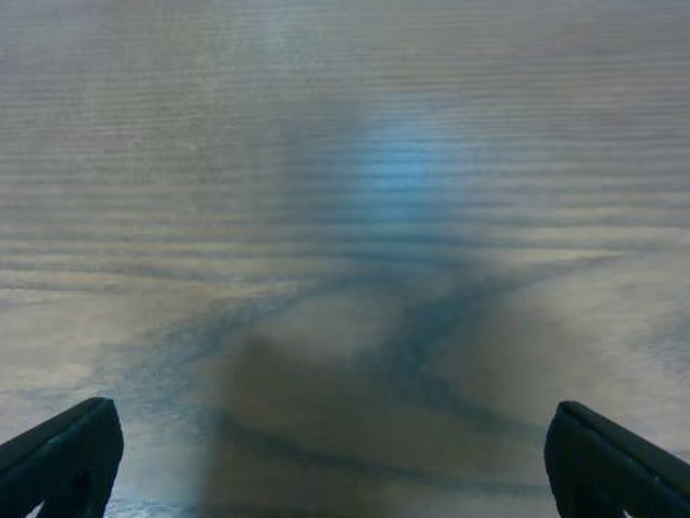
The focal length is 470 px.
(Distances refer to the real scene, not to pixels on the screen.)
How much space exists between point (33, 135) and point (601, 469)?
24.3cm

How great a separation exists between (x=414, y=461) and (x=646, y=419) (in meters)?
0.084

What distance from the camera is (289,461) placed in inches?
6.27

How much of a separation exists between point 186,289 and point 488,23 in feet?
0.642

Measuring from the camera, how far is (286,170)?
7.96 inches

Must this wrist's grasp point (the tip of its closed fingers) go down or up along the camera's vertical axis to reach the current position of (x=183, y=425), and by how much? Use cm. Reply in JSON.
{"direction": "down", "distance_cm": 2.5}

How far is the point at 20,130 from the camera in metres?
0.208

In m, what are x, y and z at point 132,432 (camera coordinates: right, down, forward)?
(-0.075, 0.061, 0.161)

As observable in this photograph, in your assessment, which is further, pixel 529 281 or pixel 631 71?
pixel 631 71

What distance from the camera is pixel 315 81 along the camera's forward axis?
0.221 metres

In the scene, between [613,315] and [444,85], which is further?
[444,85]

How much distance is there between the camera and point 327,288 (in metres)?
0.183

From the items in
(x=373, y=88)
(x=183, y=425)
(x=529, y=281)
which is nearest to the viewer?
(x=183, y=425)

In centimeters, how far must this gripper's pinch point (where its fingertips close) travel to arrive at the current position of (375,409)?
7.5

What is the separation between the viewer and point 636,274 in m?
0.187

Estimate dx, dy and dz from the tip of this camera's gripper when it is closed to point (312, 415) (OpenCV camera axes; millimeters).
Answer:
(-7, 21, 70)

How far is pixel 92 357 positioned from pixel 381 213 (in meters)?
0.125

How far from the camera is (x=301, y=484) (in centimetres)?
15.7

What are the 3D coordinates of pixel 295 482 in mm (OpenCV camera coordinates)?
(-17, 76, 157)

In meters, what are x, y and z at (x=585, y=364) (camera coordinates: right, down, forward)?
(0.088, 0.039, 0.174)

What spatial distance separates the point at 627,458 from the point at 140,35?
0.259m

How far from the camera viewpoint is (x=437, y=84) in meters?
0.221

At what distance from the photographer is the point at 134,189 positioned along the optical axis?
197mm

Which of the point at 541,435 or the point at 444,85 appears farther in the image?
the point at 444,85

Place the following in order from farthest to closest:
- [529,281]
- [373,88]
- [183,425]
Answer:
[373,88]
[529,281]
[183,425]

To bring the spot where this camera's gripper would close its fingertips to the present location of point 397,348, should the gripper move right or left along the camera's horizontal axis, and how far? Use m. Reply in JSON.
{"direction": "right", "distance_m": 0.023}

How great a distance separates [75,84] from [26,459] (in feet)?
0.679
